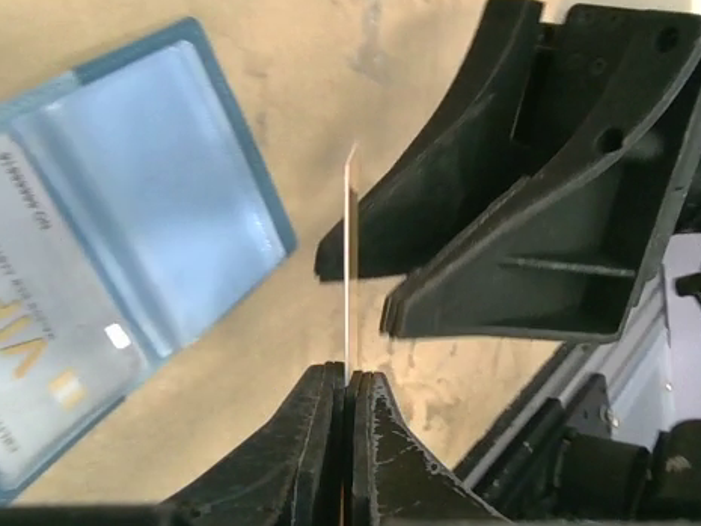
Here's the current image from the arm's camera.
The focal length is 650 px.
### What's the z-distance of the surface at (20, 339) from the camera? Report lengths in cm. A rough figure will do. Answer in a sentence.
The image puts the surface at (20, 339) at a depth of 20 cm.

### What's the z-distance of the surface at (157, 95) from the camera? Report lengths in cm. A rough figure will do. Answer in a sentence.
The image puts the surface at (157, 95) at a depth of 23 cm.

### What's the z-distance of the surface at (642, 36) from the camera? Report lengths in cm. A rough figure will do. Answer in a sentence.
The image puts the surface at (642, 36) at a depth of 19 cm.

### What's the z-distance of the surface at (642, 472) from the camera? Report lengths in cm. A rough figure will do. Answer in a sentence.
The image puts the surface at (642, 472) at a depth of 43 cm.

### What's the z-distance of the surface at (42, 351) from the camera? Report lengths in cm. A rough figure will do. Answer in a sentence.
The image puts the surface at (42, 351) at a depth of 20 cm.

### What's the z-distance of the surface at (269, 324) from the camera? Report lengths in cm. A rough figure will do. Answer in a sentence.
The image puts the surface at (269, 324) at a depth of 29 cm.

